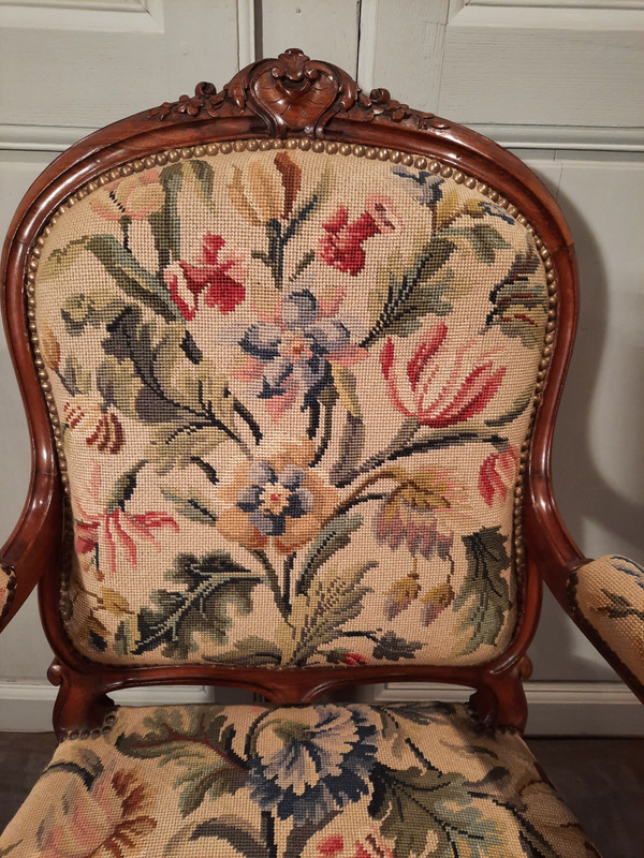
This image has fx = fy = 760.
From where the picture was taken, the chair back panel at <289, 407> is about 0.728 m away.
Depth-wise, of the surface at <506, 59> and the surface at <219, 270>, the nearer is the surface at <219, 270>.
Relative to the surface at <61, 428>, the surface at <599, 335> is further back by 0.215 m.
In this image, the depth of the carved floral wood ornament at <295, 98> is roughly 0.705 m.
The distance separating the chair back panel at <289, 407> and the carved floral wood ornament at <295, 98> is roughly 0.288 m.
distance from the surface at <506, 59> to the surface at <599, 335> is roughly 0.349 m
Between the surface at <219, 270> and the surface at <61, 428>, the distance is 0.223 m.
